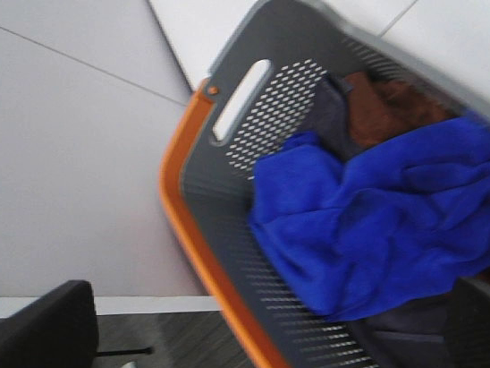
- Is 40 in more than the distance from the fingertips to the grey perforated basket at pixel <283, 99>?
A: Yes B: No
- A
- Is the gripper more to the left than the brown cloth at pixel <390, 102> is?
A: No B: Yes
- B
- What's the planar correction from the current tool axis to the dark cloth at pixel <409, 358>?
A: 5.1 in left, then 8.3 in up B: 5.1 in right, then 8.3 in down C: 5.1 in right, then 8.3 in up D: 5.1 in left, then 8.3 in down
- B
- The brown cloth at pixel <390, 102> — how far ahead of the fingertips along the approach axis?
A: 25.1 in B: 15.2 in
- B
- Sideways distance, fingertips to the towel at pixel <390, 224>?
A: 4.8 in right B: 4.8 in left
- A
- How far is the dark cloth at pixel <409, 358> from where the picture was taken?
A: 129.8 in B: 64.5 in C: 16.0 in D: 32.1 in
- C
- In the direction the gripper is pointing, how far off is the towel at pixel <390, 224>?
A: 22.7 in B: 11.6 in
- B
